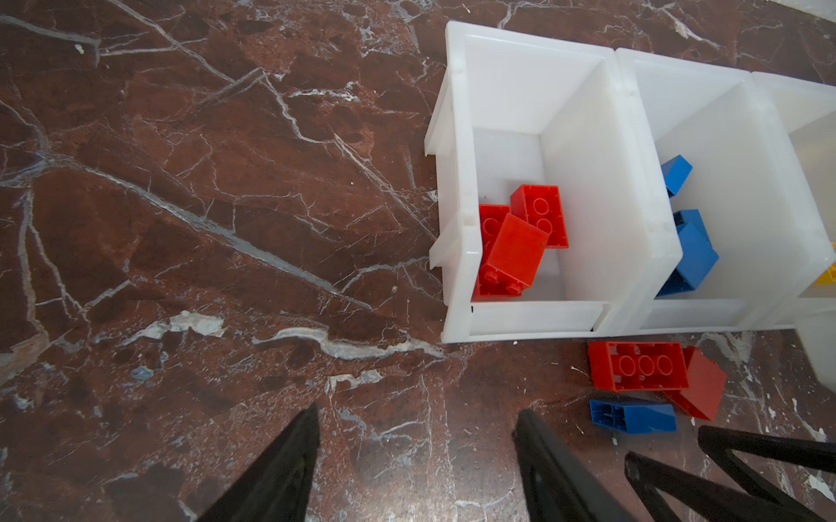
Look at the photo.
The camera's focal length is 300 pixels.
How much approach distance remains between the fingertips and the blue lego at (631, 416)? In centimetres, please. Approximately 6.4 cm.
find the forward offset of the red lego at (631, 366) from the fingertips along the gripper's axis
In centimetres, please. Approximately 9.2 cm.
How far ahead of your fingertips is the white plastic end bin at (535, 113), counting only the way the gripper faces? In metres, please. Approximately 0.207 m.
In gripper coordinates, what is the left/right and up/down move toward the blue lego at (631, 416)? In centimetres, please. 14.0 cm to the right; 8.2 cm down.
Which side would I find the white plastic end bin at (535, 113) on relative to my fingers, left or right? Right.
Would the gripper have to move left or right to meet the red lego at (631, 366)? Right.
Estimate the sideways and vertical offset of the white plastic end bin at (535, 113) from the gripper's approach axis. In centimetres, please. 10.2 cm to the right; 8.0 cm up.
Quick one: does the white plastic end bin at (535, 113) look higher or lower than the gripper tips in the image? Higher.
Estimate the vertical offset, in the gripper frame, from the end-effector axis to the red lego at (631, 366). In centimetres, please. 7.0 cm down.
